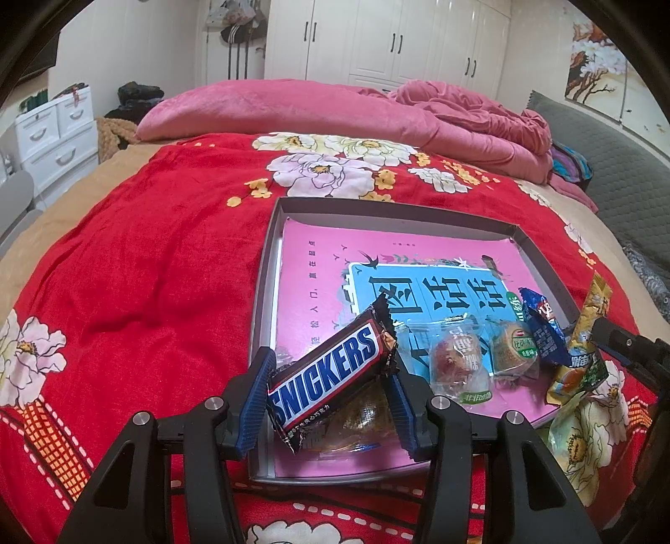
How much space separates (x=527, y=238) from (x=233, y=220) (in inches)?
13.80

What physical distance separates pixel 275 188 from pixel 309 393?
262 mm

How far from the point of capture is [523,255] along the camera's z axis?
258 millimetres

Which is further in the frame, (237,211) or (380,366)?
(237,211)

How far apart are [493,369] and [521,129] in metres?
0.947

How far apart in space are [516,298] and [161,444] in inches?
11.75

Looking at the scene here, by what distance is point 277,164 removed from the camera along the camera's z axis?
0.340 m

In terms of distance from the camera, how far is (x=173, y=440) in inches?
2.39

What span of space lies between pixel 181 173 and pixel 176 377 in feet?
1.019

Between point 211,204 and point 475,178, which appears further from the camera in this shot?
point 475,178

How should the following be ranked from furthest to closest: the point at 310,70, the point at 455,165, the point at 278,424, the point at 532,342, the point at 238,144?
the point at 310,70 → the point at 455,165 → the point at 238,144 → the point at 532,342 → the point at 278,424

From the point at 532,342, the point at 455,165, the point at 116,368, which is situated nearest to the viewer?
the point at 116,368

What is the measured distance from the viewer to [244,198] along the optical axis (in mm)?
278

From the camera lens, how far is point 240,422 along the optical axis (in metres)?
0.071

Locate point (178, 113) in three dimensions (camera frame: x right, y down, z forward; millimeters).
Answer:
(-384, -441, 461)

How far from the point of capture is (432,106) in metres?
0.571

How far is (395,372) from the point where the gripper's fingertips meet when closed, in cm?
4.3

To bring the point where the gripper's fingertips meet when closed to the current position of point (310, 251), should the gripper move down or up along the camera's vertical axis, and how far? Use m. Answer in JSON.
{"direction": "up", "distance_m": 0.066}

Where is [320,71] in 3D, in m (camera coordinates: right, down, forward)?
(-0.089, -2.001, 1.785)

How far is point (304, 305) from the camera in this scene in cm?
18.6

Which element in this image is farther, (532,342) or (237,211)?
(237,211)

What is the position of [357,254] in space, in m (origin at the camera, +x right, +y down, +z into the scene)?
(0.025, -0.030, 0.232)

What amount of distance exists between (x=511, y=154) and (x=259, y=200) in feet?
2.560

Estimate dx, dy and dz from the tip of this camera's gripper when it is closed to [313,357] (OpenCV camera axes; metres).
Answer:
(-0.007, -0.005, -0.022)

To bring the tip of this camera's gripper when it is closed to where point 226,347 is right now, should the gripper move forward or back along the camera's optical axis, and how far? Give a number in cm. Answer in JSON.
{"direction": "forward", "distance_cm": 2.4}

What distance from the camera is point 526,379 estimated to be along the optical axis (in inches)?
5.89

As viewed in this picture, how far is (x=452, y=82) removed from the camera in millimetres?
1757
